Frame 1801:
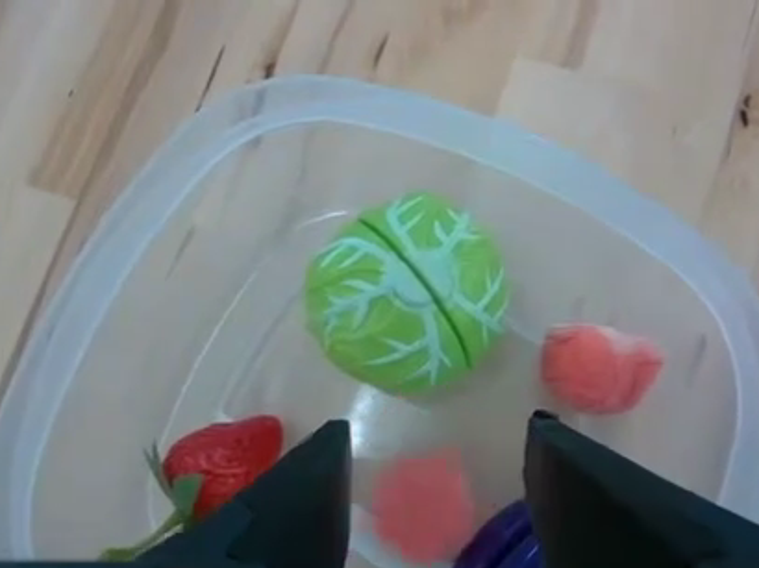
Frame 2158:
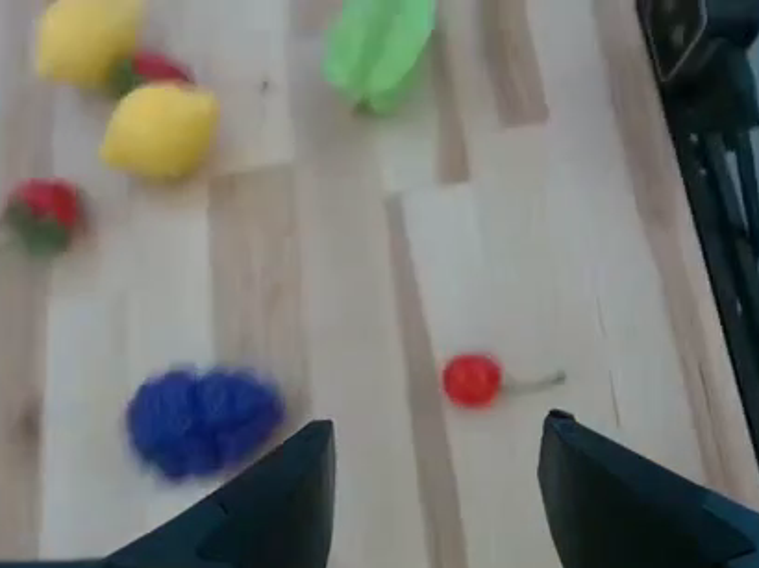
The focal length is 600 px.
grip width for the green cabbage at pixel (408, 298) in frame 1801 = 1.9 inches
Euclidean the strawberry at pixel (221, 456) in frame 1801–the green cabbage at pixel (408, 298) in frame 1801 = 2.5 inches
